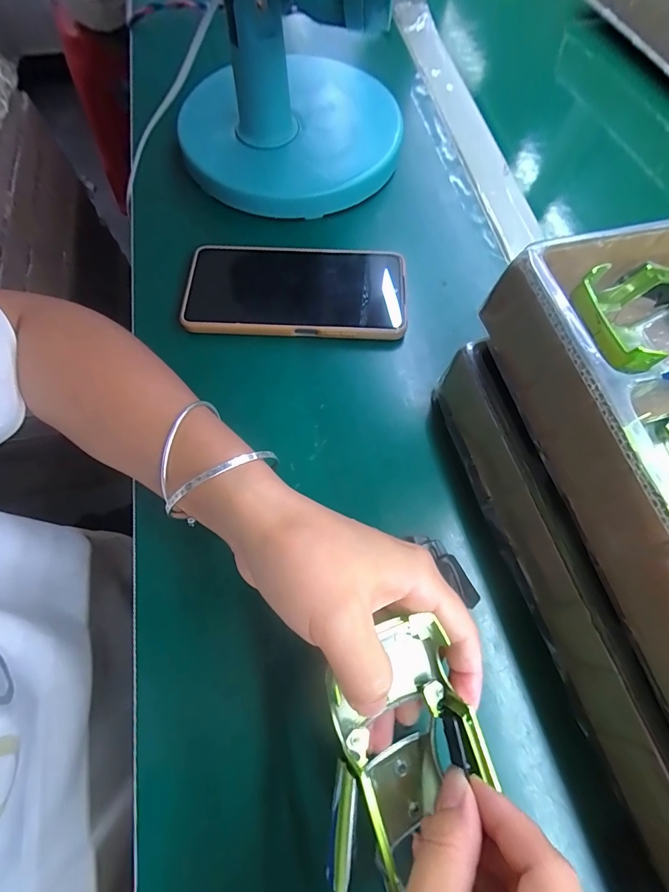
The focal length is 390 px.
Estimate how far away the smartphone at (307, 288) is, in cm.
30.0
